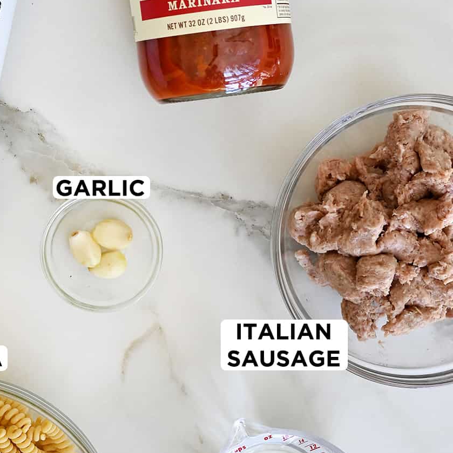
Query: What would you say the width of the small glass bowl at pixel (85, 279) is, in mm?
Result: 76 mm.
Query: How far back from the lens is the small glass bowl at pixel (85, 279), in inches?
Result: 25 in.
